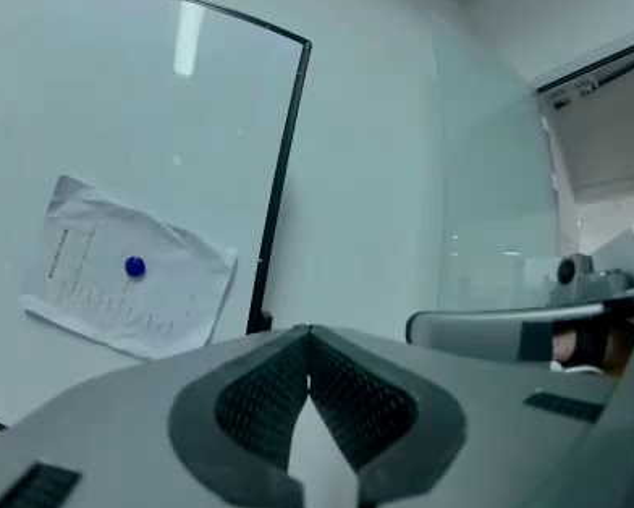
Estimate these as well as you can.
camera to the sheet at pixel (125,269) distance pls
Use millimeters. about 294 millimeters
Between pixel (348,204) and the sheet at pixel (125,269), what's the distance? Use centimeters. about 65.6 centimeters
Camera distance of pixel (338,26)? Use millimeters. about 761 millimeters
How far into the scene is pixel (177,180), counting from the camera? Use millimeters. about 317 millimeters
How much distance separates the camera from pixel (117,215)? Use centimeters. about 28.1 centimeters
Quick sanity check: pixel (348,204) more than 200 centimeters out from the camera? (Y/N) N
